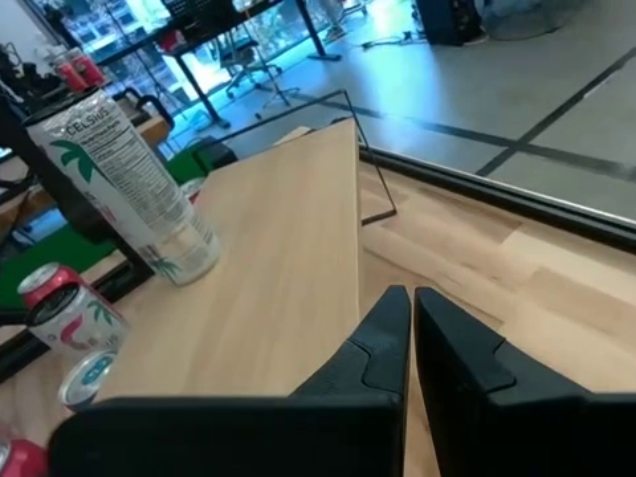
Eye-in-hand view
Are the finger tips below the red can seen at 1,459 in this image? No
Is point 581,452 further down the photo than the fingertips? Yes
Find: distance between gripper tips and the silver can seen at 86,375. 12.0 inches
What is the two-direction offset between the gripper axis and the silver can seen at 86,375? Left by 8.6 inches, down by 5.8 inches
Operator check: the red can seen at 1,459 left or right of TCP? Left
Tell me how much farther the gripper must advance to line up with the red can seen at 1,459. 5.4 inches
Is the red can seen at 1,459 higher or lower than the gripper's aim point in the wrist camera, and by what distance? Down by 8.2 inches
